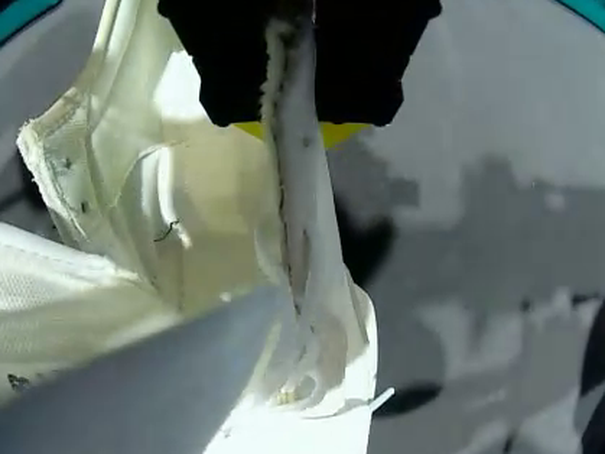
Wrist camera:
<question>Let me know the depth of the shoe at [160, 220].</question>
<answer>Approximately 6.0 in</answer>
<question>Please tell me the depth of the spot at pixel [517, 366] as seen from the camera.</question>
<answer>Approximately 6.8 in</answer>
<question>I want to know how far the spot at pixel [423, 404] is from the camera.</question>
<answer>Approximately 6.5 in</answer>
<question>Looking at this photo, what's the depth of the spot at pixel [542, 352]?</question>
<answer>Approximately 6.9 in</answer>
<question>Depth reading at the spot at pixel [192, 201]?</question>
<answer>Approximately 6.1 in</answer>
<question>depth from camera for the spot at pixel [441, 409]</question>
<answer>Approximately 6.5 in</answer>
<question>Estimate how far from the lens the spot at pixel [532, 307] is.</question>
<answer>Approximately 6.9 in</answer>
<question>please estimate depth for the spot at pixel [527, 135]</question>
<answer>Approximately 7.3 in</answer>
